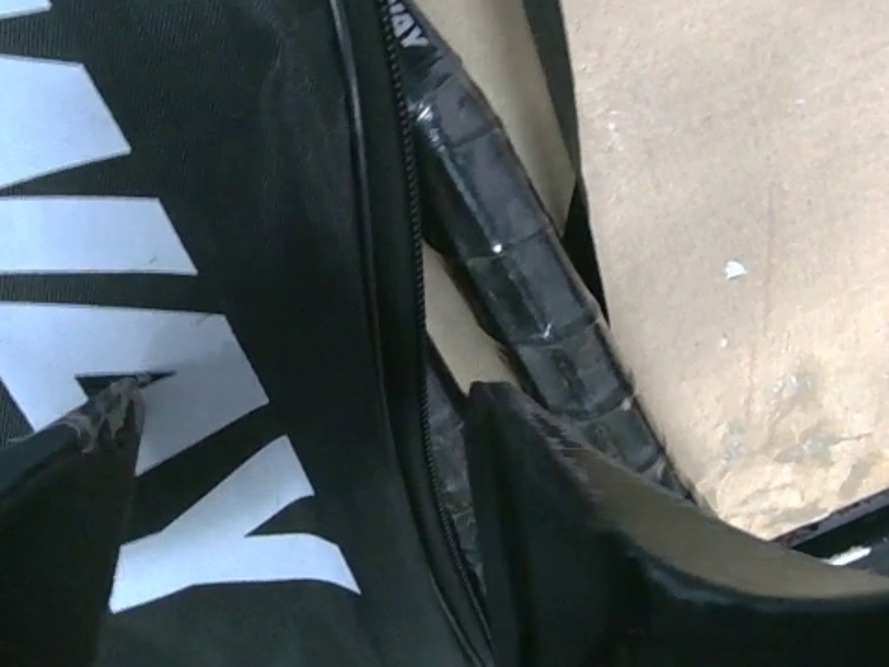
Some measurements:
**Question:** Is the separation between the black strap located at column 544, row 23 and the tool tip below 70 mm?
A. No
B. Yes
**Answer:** A

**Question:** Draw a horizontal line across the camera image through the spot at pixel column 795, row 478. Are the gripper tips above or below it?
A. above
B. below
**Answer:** A

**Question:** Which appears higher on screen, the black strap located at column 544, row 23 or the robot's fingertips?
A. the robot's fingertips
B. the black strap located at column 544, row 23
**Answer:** B

